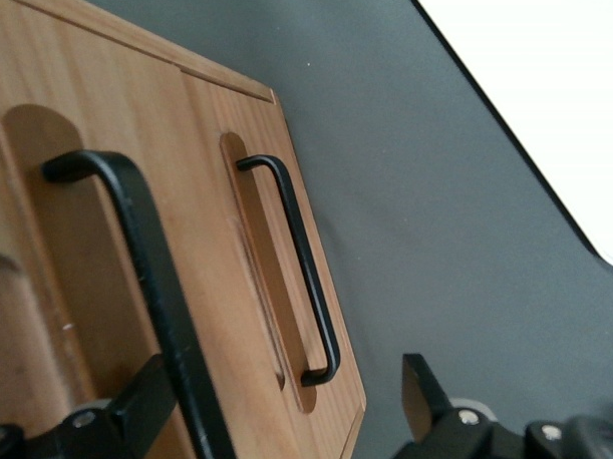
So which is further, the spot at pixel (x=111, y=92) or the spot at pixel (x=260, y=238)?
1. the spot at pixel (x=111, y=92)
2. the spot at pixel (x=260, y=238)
2.

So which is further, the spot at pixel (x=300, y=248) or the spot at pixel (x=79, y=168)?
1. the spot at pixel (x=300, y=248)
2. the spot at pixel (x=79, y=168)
1.

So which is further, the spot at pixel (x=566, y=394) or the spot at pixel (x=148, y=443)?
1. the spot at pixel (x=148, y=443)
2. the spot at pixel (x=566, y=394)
2.

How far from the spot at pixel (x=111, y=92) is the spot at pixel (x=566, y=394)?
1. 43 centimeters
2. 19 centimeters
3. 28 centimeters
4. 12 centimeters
1.

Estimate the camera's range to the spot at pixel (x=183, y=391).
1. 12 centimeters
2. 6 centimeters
1.

